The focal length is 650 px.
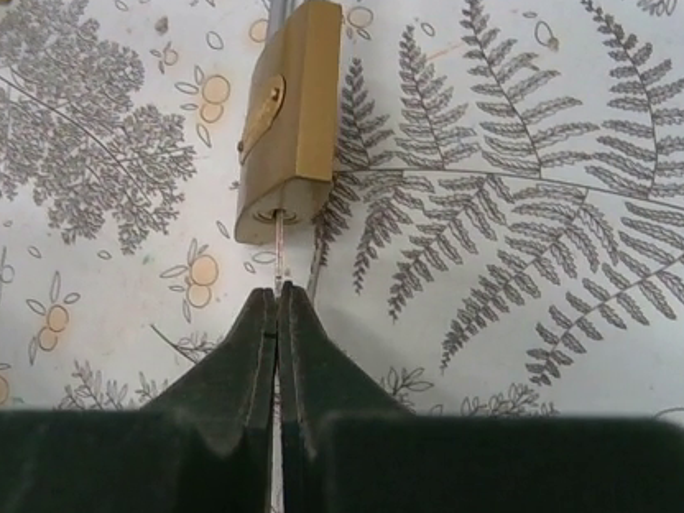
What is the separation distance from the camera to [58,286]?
0.719ft

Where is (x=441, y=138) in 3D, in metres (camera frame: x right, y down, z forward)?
(0.027, -0.032, 0.178)

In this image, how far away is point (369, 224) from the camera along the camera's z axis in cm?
18.2

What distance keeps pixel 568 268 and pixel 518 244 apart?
1.3 cm

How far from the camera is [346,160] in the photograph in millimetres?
187

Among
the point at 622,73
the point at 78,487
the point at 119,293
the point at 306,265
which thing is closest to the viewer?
the point at 78,487

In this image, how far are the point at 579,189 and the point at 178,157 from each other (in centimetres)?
12.2

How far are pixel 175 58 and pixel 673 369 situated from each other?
173mm

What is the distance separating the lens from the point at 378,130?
7.27 inches

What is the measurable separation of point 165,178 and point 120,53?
55 millimetres

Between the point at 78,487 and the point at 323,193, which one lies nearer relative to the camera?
the point at 78,487

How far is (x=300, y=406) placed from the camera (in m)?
0.083

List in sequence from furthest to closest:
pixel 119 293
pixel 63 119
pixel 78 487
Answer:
1. pixel 63 119
2. pixel 119 293
3. pixel 78 487

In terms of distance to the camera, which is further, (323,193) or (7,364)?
(7,364)

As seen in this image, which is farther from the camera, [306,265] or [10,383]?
[10,383]

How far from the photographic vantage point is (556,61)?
17.0 cm

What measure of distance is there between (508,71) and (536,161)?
0.086 ft

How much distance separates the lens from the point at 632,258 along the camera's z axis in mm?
157

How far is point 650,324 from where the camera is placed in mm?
154

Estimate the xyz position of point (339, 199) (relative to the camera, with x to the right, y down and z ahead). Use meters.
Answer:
(-0.001, -0.016, 0.186)

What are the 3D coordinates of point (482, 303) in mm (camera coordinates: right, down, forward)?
(35, 12, 168)

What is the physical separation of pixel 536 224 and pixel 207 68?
117mm

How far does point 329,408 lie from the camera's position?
0.083 m
